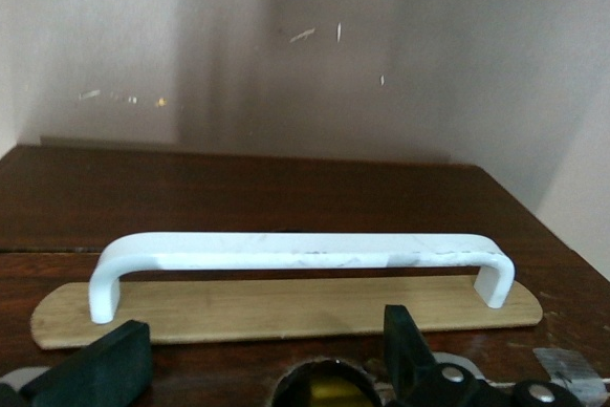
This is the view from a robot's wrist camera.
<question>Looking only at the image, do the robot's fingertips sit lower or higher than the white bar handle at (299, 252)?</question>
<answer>Lower.</answer>
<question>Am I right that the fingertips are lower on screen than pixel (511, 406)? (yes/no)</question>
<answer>No.</answer>
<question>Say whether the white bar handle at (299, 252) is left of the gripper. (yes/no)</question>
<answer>No.</answer>
